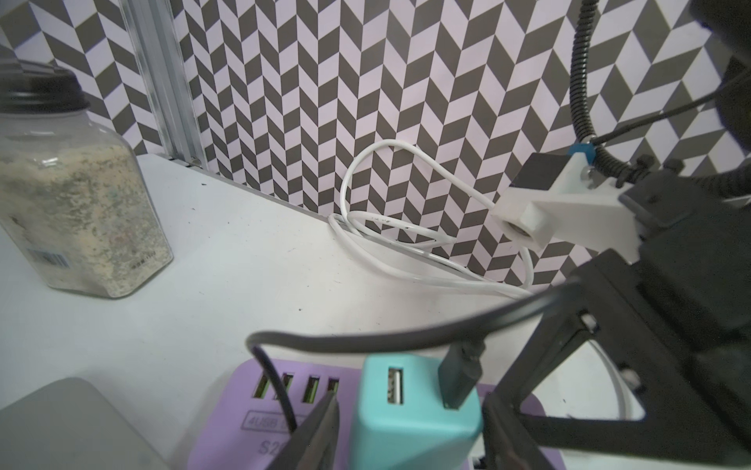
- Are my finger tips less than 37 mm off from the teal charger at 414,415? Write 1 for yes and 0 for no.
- 1
